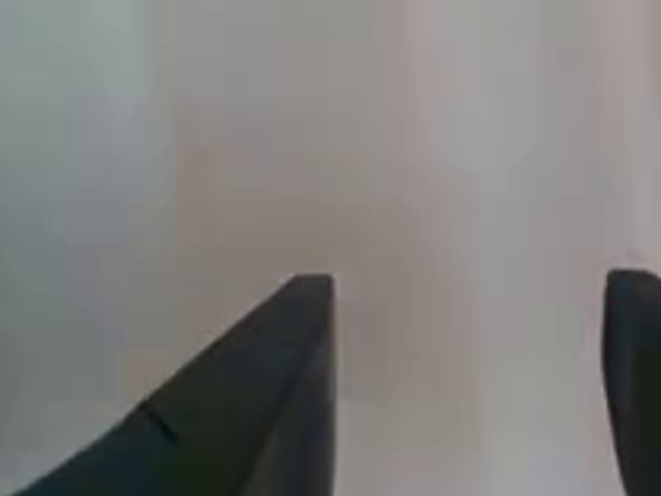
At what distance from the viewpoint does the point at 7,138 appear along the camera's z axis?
6.83 inches

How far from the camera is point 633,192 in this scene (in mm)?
191

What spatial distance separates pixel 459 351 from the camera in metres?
0.188

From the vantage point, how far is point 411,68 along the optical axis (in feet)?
0.600

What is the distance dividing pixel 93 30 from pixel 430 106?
60mm

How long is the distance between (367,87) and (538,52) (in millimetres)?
33

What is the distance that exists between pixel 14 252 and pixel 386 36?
74 mm

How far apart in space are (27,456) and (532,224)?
0.316 ft

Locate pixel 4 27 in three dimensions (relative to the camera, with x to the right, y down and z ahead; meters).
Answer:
(-0.054, -0.037, 0.172)

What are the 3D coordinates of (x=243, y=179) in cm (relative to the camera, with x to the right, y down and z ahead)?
(-1.5, -1.2, 18.0)

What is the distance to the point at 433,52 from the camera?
183mm

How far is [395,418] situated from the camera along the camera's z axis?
187mm

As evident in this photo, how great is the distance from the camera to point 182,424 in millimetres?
72

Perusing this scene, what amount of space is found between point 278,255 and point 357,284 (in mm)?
15

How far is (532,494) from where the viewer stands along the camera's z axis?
19.2 centimetres

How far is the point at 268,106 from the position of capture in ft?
0.589

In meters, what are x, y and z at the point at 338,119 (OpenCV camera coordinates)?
(0.002, -0.023, 0.182)
